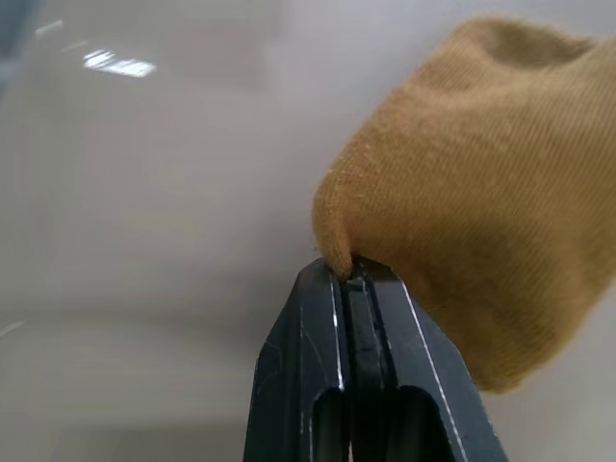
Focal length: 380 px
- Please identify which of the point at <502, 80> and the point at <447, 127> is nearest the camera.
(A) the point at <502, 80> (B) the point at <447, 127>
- (B)
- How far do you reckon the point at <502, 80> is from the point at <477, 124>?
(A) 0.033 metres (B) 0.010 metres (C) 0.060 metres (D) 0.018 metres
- (A)
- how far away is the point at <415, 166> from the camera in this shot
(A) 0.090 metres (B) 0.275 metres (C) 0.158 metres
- (A)
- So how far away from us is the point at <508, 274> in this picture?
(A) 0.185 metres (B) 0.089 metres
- (B)
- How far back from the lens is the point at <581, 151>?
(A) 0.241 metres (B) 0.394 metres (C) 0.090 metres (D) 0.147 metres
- (C)
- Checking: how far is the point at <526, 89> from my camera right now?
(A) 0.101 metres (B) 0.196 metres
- (A)
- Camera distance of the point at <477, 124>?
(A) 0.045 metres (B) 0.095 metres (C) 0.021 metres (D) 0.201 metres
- (B)
